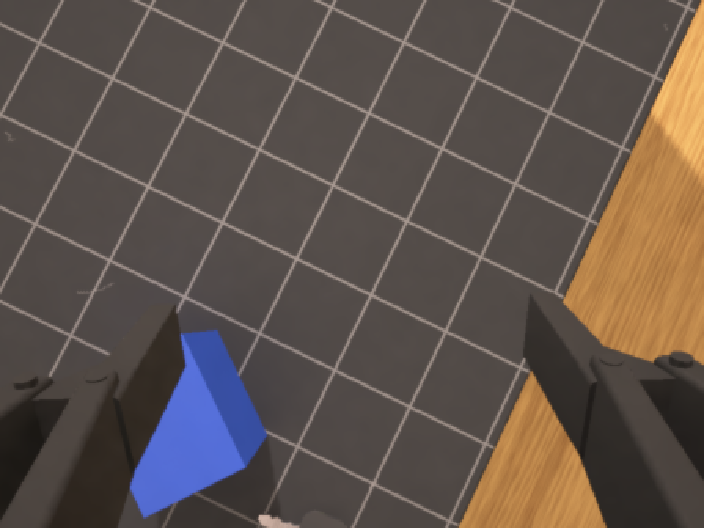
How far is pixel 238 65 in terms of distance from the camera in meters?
0.342

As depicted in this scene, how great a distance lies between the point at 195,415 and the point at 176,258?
10.8 centimetres

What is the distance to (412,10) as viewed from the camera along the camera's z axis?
346 millimetres

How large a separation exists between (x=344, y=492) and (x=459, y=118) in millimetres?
226

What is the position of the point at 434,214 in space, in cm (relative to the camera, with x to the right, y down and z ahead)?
(4.8, -2.9, 33.5)

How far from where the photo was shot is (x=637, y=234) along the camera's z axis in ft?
4.039

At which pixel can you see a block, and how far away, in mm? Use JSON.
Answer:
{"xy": [198, 428], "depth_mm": 255}

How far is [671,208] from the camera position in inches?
48.69

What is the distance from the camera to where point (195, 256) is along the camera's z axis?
0.332 meters

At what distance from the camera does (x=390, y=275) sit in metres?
0.331

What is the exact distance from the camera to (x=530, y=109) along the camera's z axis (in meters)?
0.341

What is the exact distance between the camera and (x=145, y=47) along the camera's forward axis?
343mm

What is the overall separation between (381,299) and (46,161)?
0.210 meters

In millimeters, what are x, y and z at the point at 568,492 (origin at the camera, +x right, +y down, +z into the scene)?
(453, 479, 1181)

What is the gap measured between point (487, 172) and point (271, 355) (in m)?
0.165
